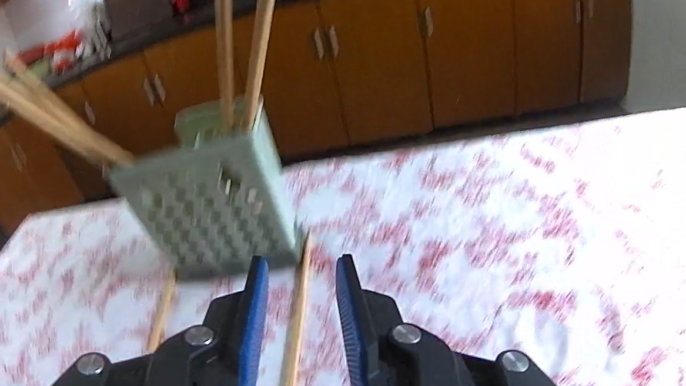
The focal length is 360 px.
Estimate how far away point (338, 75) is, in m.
1.407
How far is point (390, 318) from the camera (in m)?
0.087
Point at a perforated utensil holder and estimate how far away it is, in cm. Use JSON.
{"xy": [213, 202], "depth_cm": 28.1}
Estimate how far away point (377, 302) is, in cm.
9.4
